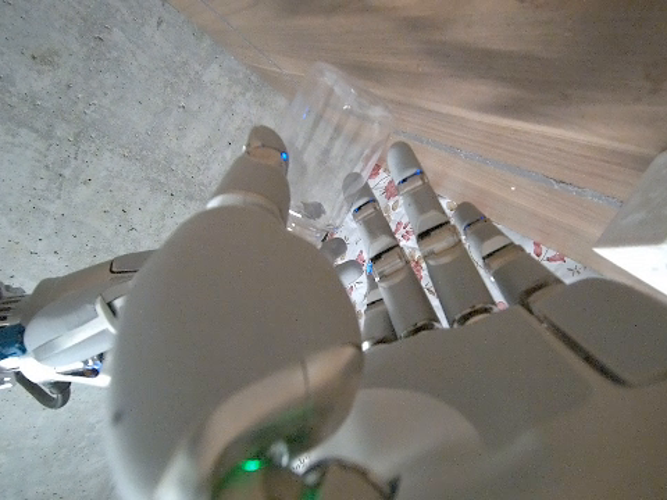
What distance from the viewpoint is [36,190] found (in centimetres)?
61.2

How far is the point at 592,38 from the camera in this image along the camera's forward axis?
0.368ft

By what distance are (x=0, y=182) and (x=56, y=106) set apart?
15.6 centimetres

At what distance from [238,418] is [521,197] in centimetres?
36.4

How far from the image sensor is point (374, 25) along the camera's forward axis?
20.6cm

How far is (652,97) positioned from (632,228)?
4.9 cm

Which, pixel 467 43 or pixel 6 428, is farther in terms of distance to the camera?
pixel 6 428

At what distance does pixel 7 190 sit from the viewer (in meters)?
0.59

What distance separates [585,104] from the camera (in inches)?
5.66

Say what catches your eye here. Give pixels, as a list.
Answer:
- clear bottle (330,111)

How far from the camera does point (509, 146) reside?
0.23 metres

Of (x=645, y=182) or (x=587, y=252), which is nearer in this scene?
(x=645, y=182)

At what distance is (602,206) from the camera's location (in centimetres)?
22.3

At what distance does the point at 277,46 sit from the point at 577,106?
0.35 meters

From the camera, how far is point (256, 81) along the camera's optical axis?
698 mm

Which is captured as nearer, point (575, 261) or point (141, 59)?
point (575, 261)

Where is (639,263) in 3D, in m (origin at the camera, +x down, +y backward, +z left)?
(0.005, -0.121, -0.131)

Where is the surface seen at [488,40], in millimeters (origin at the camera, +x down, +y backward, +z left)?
(-95, -150, -77)
